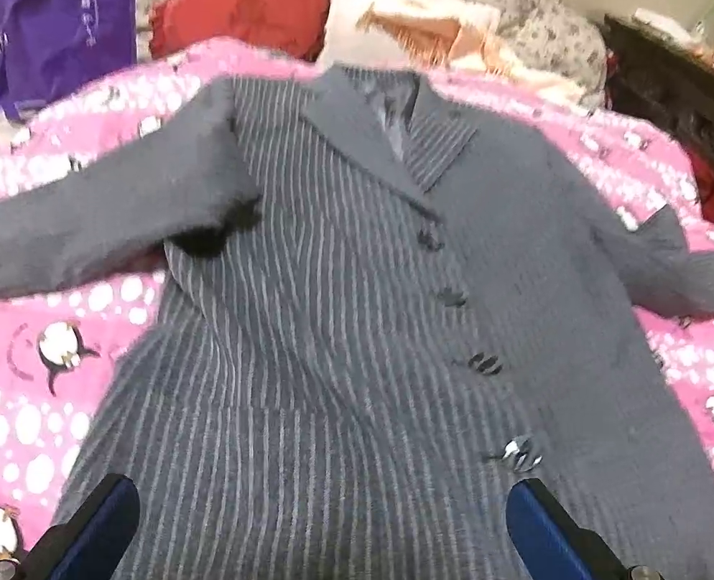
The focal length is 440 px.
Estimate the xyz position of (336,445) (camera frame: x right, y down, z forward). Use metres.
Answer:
(-0.010, 0.078, 0.213)

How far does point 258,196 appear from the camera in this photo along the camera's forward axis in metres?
0.326

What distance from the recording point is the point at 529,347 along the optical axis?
0.271 meters

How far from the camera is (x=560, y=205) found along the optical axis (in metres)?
0.363

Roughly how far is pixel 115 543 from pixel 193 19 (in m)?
1.040

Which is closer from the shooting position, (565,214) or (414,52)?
(565,214)

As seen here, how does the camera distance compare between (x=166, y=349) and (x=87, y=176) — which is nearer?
(x=166, y=349)

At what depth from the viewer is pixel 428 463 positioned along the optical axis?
21.1 centimetres

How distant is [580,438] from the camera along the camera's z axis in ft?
0.722

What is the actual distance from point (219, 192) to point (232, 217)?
21 millimetres

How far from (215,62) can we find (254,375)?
1.415 ft

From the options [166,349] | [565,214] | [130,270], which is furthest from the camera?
[565,214]

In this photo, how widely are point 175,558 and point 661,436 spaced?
0.940 feet

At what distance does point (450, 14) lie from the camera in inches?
28.75

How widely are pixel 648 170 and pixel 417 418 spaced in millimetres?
590

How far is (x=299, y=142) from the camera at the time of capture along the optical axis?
0.380 m

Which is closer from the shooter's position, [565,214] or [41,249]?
[41,249]

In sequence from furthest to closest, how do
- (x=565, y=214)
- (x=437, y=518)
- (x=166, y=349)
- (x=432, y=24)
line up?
(x=432, y=24) > (x=565, y=214) > (x=166, y=349) > (x=437, y=518)

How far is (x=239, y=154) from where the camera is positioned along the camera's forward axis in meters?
0.354

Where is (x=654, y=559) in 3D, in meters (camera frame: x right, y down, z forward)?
(0.165, 0.134, 0.164)

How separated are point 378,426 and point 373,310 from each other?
0.079m

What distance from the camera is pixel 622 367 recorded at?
0.257 meters

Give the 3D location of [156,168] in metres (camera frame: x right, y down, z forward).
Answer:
(-0.160, -0.105, 0.326)
